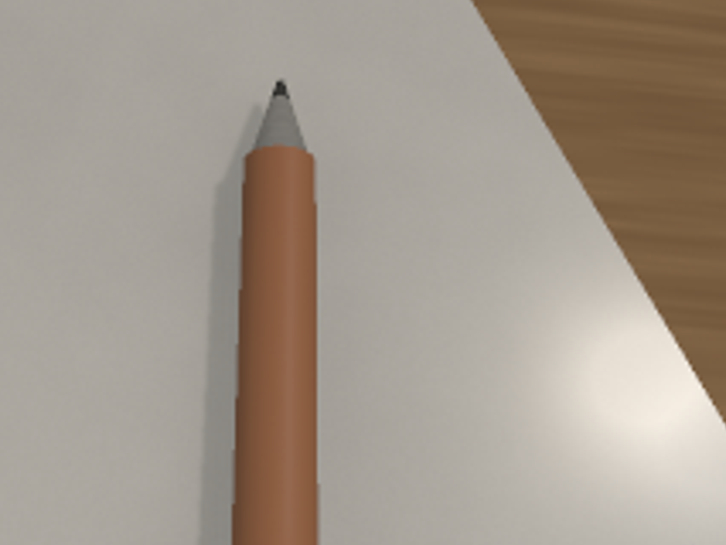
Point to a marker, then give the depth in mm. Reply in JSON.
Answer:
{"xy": [277, 390], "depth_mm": 151}

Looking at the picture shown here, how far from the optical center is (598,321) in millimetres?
179

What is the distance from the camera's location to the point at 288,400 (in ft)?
0.495

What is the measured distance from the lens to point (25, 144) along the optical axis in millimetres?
169

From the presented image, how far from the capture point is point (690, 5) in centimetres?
20.9

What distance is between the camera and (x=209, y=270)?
168mm
